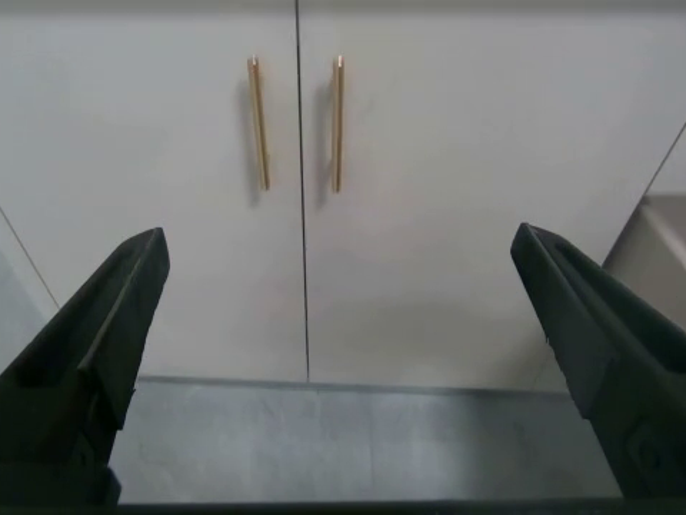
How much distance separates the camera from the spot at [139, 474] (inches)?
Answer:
Approx. 35 in.
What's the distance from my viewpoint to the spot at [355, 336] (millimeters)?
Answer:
Approx. 821 mm.
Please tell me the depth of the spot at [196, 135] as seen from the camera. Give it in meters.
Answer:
Approx. 0.54 m.
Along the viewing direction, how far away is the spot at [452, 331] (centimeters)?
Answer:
Approx. 81 cm.
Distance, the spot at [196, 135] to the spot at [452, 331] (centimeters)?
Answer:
Approx. 52 cm.
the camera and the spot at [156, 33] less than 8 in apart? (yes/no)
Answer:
No.
